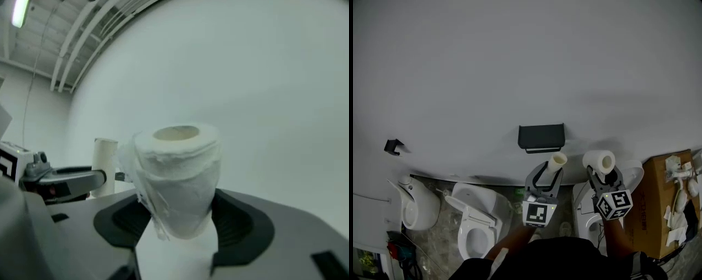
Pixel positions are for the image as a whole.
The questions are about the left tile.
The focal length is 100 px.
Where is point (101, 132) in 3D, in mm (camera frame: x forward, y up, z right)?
(610, 43, -482)

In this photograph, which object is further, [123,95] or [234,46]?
[123,95]

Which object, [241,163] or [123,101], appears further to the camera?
[123,101]

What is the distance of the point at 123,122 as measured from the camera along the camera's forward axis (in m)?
0.490

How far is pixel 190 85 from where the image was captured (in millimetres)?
331

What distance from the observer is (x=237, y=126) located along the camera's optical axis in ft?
0.813

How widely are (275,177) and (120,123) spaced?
0.640m

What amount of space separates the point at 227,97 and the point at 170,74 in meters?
0.247

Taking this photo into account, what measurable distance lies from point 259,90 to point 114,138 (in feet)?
2.088

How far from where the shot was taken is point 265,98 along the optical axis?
21.4cm

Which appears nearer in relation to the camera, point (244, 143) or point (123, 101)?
point (244, 143)

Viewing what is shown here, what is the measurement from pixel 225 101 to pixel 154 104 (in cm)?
26.1

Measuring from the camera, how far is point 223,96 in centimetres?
27.3

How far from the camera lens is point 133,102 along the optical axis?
46.5cm

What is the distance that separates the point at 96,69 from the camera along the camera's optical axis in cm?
98.3

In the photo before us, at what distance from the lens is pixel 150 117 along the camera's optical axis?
39.8cm

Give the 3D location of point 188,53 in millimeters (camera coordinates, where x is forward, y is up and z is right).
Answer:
(353, 356, 50)
